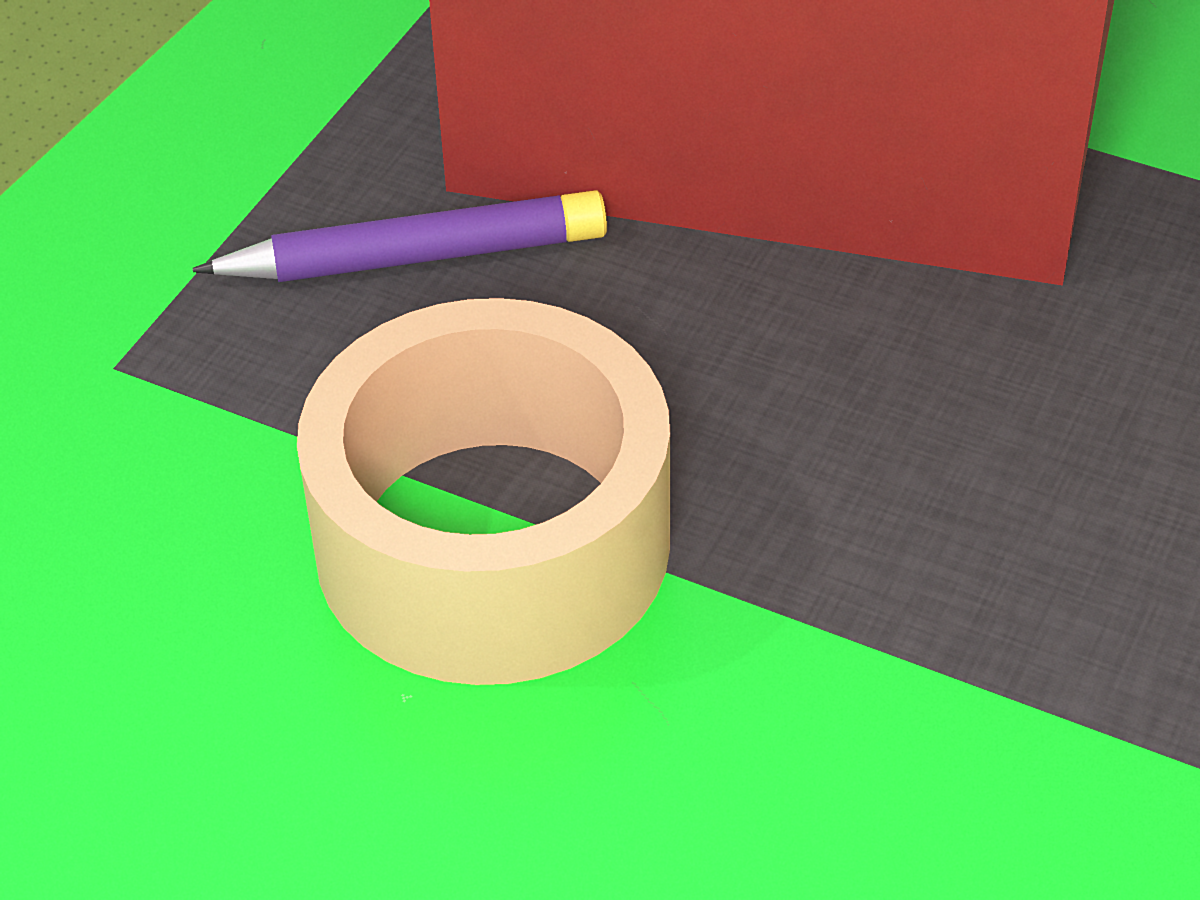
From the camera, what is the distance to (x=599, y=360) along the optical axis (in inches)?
27.13

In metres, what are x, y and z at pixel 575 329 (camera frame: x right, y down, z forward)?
(-0.007, -0.034, 0.697)

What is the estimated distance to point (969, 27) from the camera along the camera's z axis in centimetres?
71.2

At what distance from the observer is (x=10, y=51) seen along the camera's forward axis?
217.9 cm

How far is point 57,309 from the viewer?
0.777 m

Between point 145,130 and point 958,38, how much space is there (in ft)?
0.926

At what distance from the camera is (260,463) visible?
2.399ft

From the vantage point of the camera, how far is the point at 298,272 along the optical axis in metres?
0.775

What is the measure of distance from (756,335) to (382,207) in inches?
5.25

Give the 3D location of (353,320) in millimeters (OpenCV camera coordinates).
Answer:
(-76, -40, 771)

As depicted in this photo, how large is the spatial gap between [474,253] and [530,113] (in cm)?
4.7

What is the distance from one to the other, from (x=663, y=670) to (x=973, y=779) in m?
0.088

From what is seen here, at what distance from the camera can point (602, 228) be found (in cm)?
78.5

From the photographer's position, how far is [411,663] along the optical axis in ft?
2.212

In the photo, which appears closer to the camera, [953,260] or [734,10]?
[734,10]

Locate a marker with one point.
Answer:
(418,238)

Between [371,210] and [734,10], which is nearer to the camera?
[734,10]

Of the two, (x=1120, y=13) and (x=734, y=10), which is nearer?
(x=734, y=10)
